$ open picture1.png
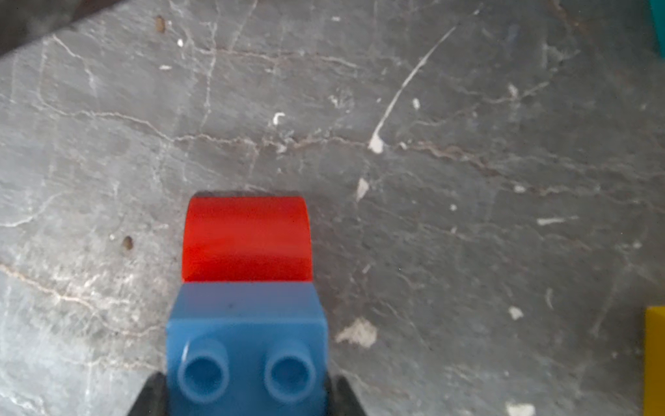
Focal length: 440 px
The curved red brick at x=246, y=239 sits 9.7 cm from the camera.
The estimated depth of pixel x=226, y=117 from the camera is 11.4 cm.
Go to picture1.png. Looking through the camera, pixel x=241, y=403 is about 8.2 cm away.
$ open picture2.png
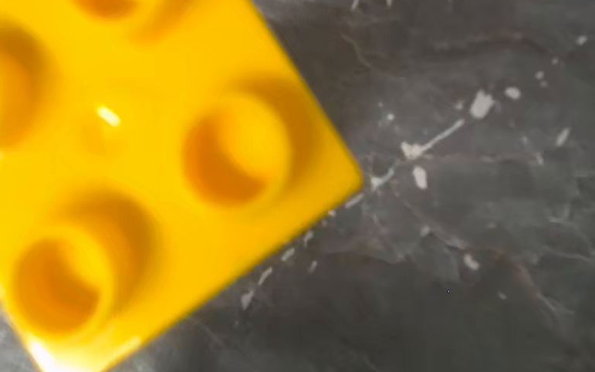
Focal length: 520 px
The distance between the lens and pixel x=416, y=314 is 12.0 cm.
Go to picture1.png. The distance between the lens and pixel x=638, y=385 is 14.9 cm.
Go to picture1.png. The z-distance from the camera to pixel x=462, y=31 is 12.2 cm.
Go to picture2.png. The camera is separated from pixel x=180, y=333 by 12.1 cm.
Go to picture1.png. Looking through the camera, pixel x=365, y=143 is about 12.2 cm away.
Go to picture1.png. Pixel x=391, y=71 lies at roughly 12.0 cm from the camera.
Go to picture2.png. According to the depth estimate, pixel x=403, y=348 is 12.1 cm from the camera.
